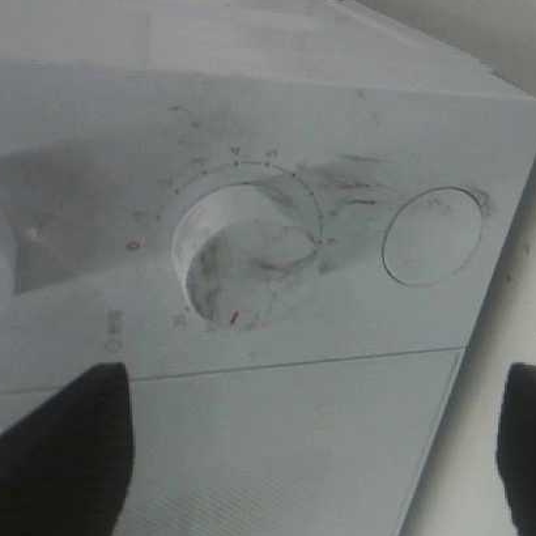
Does the round button at 434,234 fit in 67 mm of space side to side? True or false?
=> True.
I'd like the distance from the camera to the round button at 434,234. (Unit: millimeters)
=> 208 mm.
